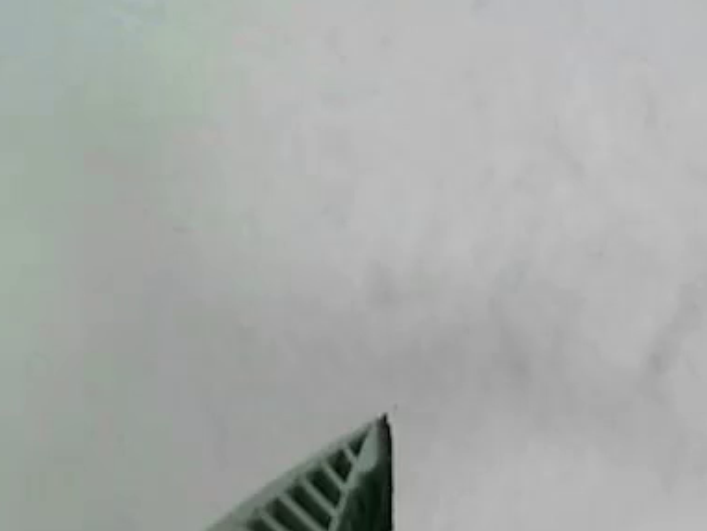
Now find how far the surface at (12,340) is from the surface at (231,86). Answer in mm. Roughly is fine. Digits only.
87
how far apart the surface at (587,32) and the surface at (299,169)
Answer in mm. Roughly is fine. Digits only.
85
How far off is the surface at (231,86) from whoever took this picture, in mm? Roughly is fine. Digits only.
236
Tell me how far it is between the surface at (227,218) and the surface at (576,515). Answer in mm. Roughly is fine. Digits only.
114
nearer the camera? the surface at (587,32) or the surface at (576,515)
surface at (576,515)
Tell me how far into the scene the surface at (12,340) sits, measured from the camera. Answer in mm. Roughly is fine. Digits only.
219
